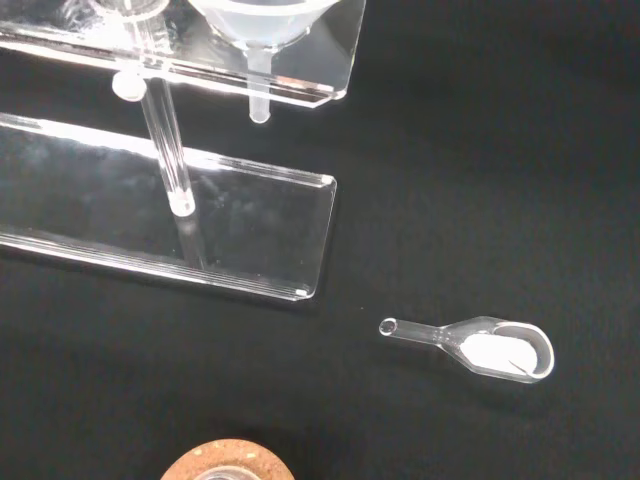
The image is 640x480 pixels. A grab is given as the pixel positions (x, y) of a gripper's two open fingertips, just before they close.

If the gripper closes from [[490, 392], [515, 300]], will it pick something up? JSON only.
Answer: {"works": true}

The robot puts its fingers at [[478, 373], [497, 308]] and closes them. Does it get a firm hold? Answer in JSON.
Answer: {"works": true}

